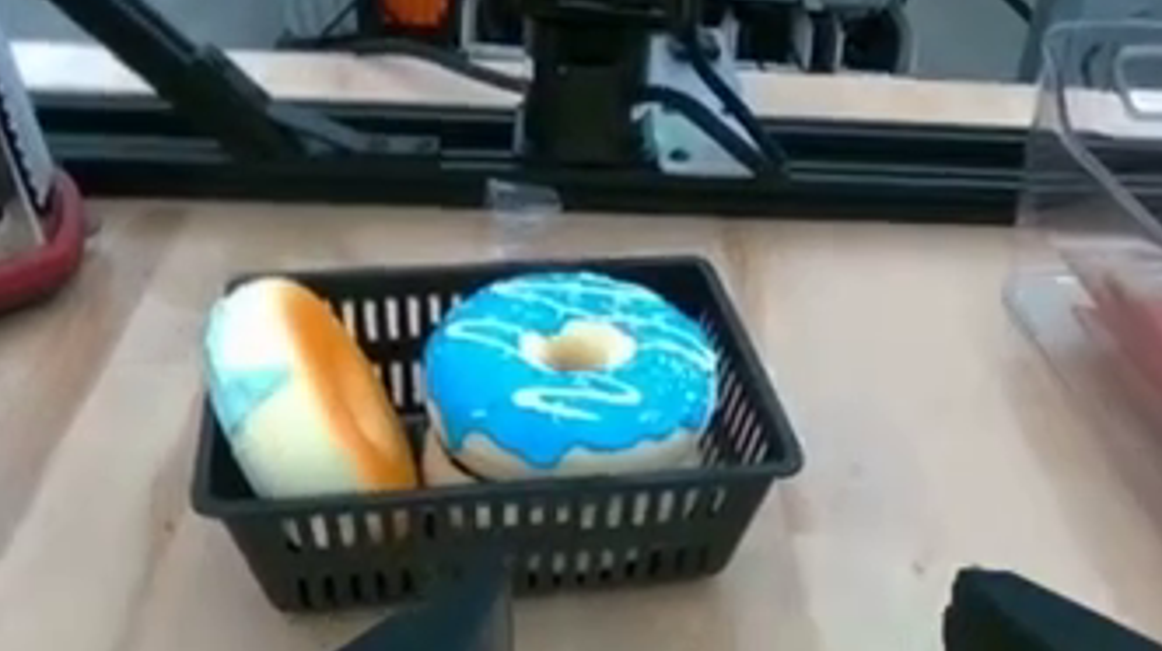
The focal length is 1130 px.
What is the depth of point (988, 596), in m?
0.10
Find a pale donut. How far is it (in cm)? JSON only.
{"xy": [302, 390], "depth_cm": 29.0}
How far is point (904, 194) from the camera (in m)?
0.52
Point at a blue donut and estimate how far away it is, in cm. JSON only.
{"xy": [565, 376], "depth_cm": 30.6}
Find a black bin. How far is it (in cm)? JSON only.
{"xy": [537, 519], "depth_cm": 29.0}
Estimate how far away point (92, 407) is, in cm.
38.0
